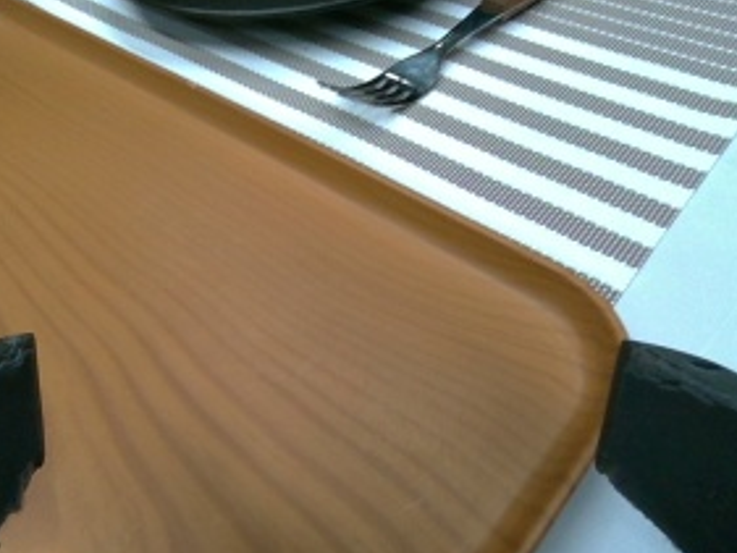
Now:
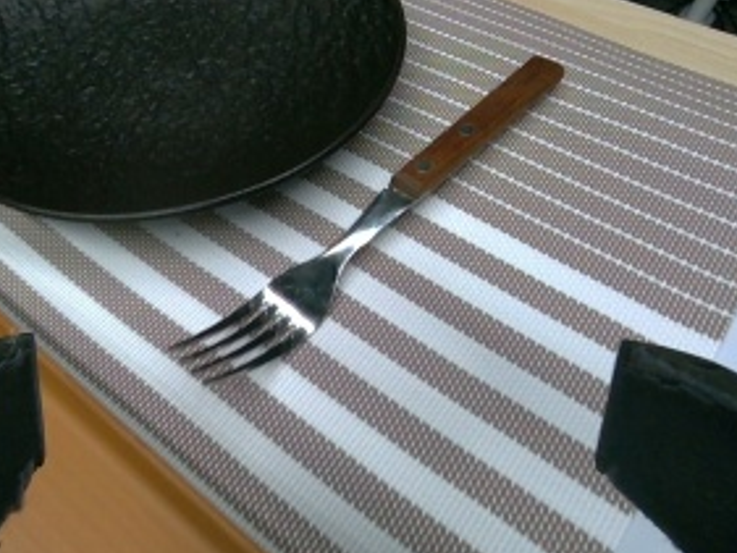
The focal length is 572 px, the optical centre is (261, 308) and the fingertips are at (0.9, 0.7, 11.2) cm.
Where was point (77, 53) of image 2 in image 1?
out of view
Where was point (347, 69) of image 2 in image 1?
out of view
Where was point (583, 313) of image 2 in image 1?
[646, 82]
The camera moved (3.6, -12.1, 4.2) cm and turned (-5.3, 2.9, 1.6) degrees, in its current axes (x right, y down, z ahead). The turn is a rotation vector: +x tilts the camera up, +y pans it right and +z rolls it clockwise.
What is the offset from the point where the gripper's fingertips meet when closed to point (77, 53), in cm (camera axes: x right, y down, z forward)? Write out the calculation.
Same point in image 1: out of view, so can't triangulate
Depth by eye ≈ 26.6 cm
Right of the camera = (x − centre x) × depth ÷ focal length = (77 − 261) × 26.6 ÷ 572 = -8.6 cm
Down from the camera = (y − centre y) × depth ÷ focal length = (53 − 308) × 26.6 ÷ 572 = -11.9 cm
Offset = (right, down, depth) − fingertips = (-8.6, -11.9, 26.6) − (0.9, 0.7, 11.2) = (-9.5, -12.6, 15.4) cm
If I closed now, would that point be between the fingertips? no
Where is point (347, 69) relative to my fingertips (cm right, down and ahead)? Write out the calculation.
Same point in image 1: out of view, so can't triangulate
Depth by eye ≈ 23.4 cm
Right of the camera = (x − centre x) × depth ÷ focal length = (347 − 261) × 23.4 ÷ 572 = 3.5 cm
Down from the camera = (y − centre y) × depth ÷ focal length = (69 − 308) × 23.4 ÷ 572 = -9.8 cm
Offset = (right, down, depth) − fingertips = (3.5, -9.8, 23.4) − (0.9, 0.7, 11.2) = (2.6, -10.5, 12.2) cm
If I closed now, would that point be between the fingertips? no
